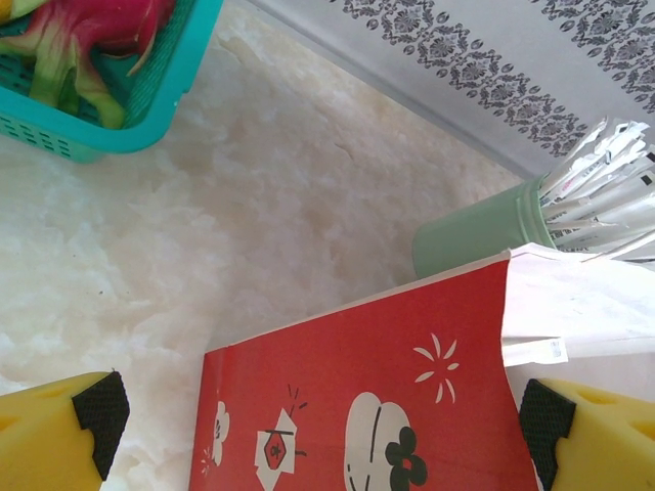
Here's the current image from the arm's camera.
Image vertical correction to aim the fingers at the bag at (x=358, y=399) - Down
